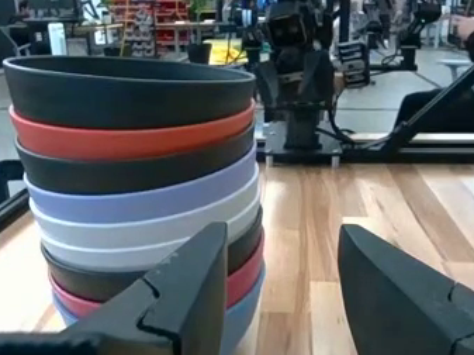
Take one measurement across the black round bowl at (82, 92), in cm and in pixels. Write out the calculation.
True size ≈ 12.7 cm
Edges: (9, 89), (251, 99)
Apparent size = √((251 - 9)² + (99 - 89)²) = 242 px
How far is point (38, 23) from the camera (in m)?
5.035
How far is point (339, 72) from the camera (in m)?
0.628
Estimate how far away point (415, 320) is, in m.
0.069
